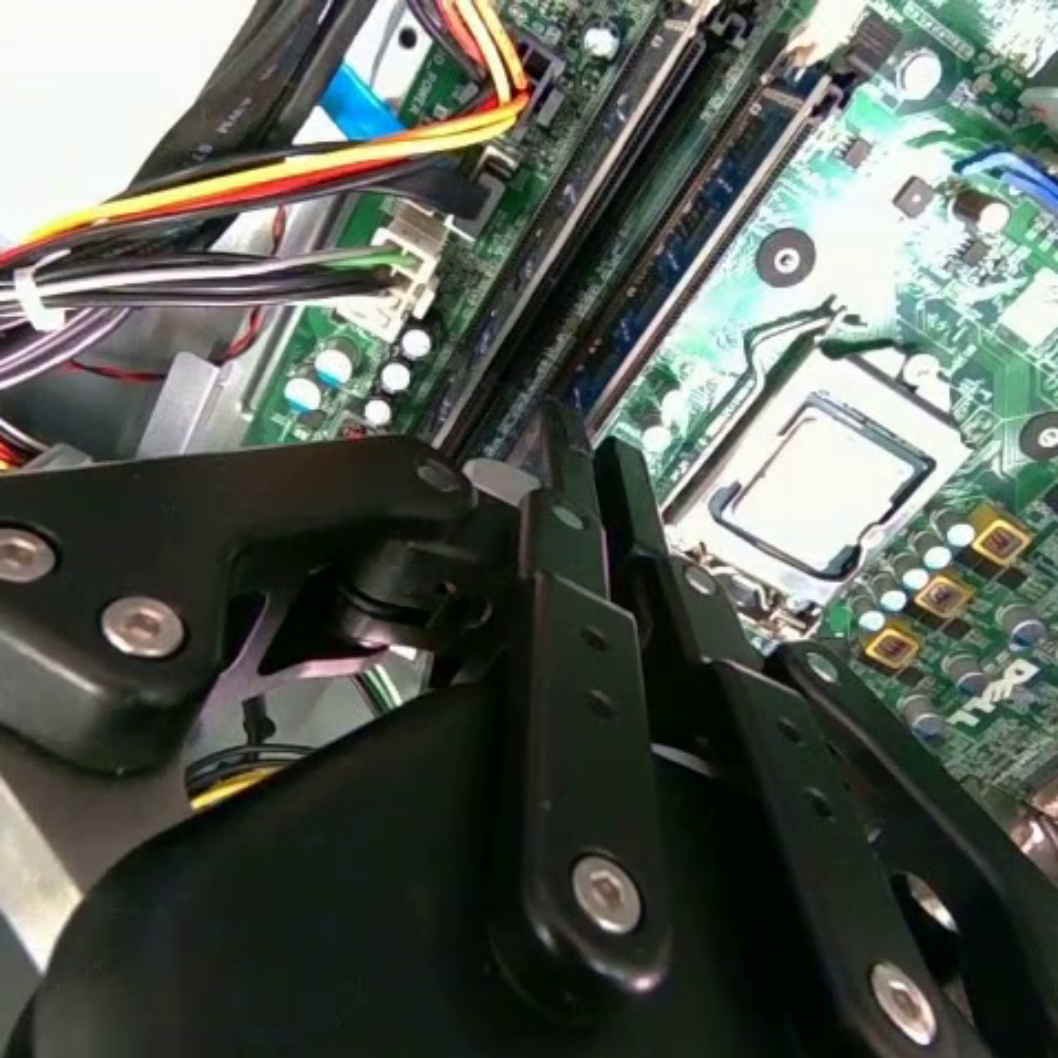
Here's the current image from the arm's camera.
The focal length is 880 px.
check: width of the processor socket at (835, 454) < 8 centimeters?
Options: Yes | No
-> Yes
